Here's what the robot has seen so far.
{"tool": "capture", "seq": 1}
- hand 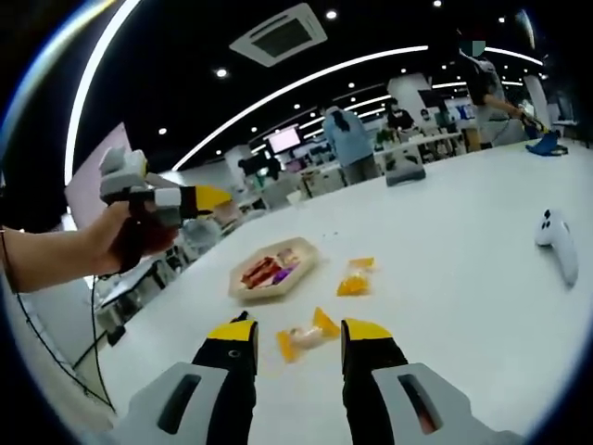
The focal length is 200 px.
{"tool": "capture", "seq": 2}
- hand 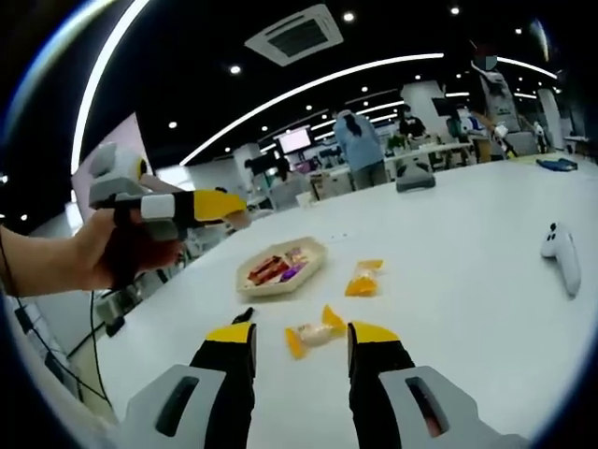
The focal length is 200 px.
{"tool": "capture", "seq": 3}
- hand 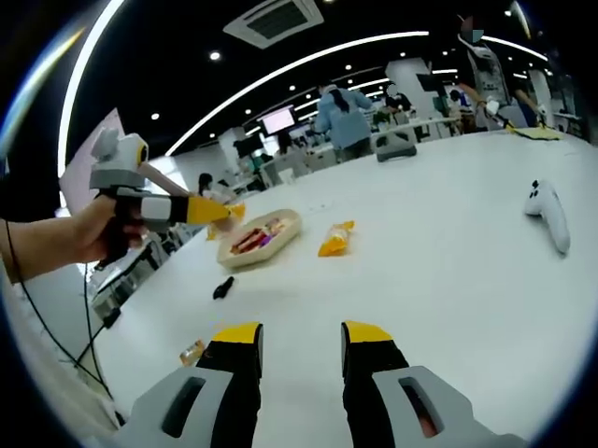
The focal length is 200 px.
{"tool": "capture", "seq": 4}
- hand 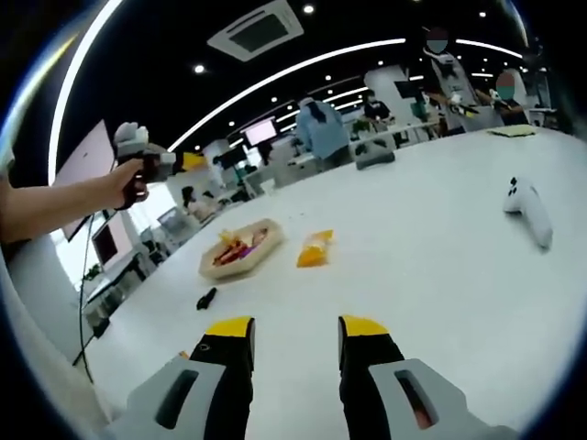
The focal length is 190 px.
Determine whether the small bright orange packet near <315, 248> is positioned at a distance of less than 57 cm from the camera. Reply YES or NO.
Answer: YES
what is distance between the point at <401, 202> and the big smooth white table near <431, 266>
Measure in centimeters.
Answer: 19.9
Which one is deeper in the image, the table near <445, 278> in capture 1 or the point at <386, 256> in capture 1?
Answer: point at <386, 256> in capture 1
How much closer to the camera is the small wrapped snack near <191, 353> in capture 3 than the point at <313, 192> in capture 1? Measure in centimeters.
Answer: 261.4
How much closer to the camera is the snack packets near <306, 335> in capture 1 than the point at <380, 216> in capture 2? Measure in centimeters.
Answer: 33.7
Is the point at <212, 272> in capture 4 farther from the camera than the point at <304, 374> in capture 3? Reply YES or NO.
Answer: YES
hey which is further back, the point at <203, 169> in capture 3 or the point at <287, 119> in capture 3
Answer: point at <203, 169> in capture 3
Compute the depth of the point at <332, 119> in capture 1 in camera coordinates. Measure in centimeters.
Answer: 183.3
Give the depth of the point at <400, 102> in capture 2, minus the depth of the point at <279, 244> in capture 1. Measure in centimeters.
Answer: 382.9
